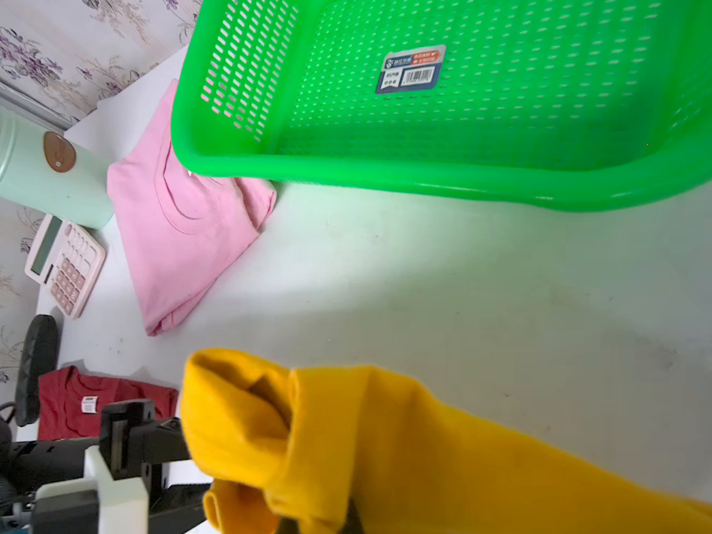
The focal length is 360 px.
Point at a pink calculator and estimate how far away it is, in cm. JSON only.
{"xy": [66, 254], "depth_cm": 55.6}
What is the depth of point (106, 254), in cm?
52.7
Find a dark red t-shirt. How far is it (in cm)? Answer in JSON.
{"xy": [66, 386], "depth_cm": 50.3}
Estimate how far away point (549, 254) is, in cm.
22.6
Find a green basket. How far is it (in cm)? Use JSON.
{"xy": [600, 98], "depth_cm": 22.4}
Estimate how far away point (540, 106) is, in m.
0.241
